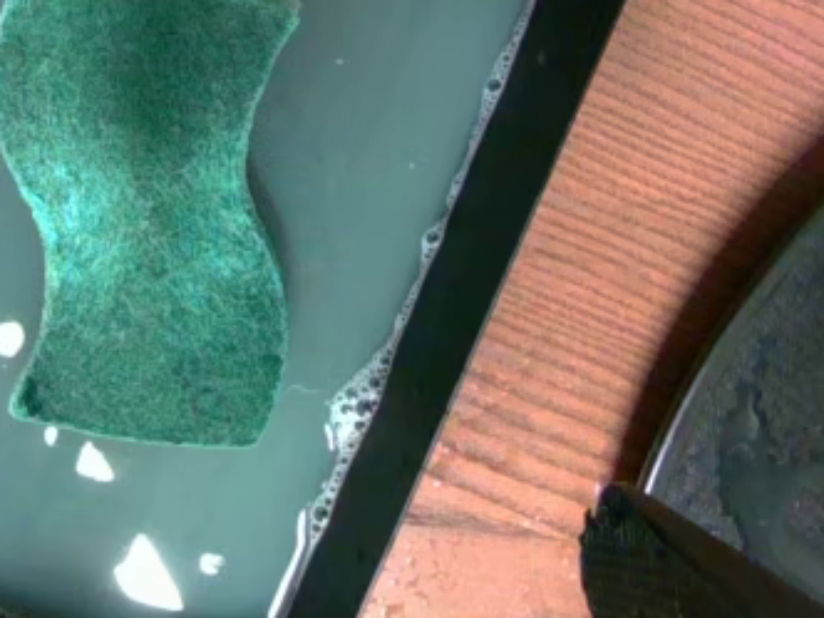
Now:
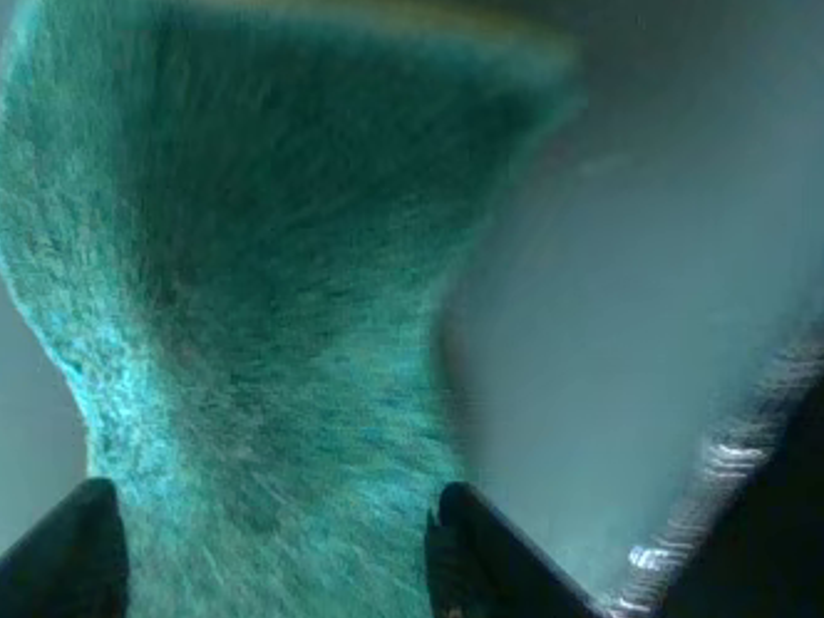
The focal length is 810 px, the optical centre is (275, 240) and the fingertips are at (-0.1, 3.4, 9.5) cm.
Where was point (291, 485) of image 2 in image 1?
[173, 248]
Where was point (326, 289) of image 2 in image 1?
[184, 125]
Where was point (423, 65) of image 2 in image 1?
[222, 4]
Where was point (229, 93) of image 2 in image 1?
[126, 20]
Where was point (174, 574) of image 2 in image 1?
[105, 321]
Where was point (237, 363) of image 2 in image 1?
[138, 167]
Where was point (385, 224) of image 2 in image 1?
[212, 88]
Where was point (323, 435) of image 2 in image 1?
[189, 221]
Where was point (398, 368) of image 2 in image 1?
[229, 185]
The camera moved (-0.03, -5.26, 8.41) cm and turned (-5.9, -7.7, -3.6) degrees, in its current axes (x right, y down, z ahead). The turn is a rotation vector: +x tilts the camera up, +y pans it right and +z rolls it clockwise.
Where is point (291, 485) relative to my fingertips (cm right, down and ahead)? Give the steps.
Match in image 1: (173, 248)
Lens distortion: small
Without the rotation = (173, 248) rotated by (5.9, 7.7, 3.6) degrees = (285, 162)
Parallax in y = 162 − 485 = -323 px
Pixels from centre = 162 − 240 = -78 px
Depth = (focal length × move down − pixels from centre × move ahead) ÷ parallax = (810 × (-5.26) − (-78) × 8.41) ÷ (-323) = (-4260.6 − (-655.98)) ÷ (-323) = -3604.62 ÷ (-323) = 11.2 cm
Right of the camera = (x − centre x) × depth ÷ focal length = (291 − 275) × 11.2 ÷ 810 = 0.2 cm
Down from the camera = (y − centre y) × depth ÷ focal length = (485 − 240) × 11.2 ÷ 810 = 3.4 cm
Offset = (right, down, depth) − fingertips = (0.2, 3.4, 11.2) − (-0.1, 3.4, 9.5) = (0.3, 0.0, 1.7) cm
Between the fingers? maybe
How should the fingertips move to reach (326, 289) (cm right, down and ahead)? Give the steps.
Match in image 1: (184, 125)
Lens distortion: small
Without the rotation = (184, 125) rotated by (5.9, 7.7, 3.6) degrees = (303, 37)
Parallax in y = 37 − 289 = -252 px
Pixels from centre = 37 − 240 = -203 px
Depth = (focal length × move down − pixels from centre × move ahead) ÷ parallax = (810 × (-5.26) − (-203) × 8.41) ÷ (-252) = (-4260.6 − (-1707.23)) ÷ (-252) = -2553.37 ÷ (-252) = 10.1 cm
Right of the camera = (x − centre x) × depth ÷ focal length = (326 − 275) × 10.1 ÷ 810 = 0.6 cm
Down from the camera = (y − centre y) × depth ÷ focal length = (289 − 240) × 10.1 ÷ 810 = 0.6 cm
Offset = (right, down, depth) − fingertips = (0.6, 0.6, 10.1) − (-0.1, 3.4, 9.5) = (0.7, -2.8, 0.6) cm
Between the fingers? no
